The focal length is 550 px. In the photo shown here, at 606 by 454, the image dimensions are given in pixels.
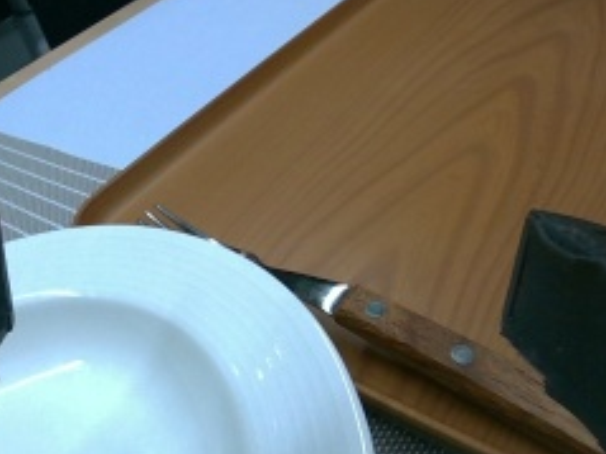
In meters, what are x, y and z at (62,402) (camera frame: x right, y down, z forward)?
(-0.081, 0.059, 0.173)

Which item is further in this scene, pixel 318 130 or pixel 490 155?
pixel 318 130

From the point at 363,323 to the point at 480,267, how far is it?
0.056 meters

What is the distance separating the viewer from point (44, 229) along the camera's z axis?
26.9 centimetres

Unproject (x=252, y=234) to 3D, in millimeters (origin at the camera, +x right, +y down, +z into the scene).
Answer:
(-22, 3, 234)

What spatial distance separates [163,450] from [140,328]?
41 millimetres

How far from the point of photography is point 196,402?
159 mm

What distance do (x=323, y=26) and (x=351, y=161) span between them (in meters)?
0.155

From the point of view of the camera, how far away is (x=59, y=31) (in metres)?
1.853

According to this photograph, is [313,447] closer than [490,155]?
Yes

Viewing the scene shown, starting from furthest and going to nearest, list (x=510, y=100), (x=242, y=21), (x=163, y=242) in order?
(x=242, y=21) → (x=510, y=100) → (x=163, y=242)

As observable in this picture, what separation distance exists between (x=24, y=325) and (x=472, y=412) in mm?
151

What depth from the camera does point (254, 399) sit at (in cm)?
14.4

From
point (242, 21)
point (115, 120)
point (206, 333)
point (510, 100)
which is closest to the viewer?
point (206, 333)

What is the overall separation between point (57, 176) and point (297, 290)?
198mm

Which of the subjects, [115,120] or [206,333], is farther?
[115,120]

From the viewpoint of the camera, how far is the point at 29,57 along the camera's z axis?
1802 millimetres

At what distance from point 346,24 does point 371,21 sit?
0.017 metres

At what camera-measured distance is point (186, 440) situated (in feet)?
0.509

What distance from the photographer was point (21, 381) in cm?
18.0

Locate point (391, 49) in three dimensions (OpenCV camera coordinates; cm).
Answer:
(5.2, -10.6, 34.8)

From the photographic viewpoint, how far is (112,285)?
0.185 m

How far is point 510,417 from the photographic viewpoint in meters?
0.149
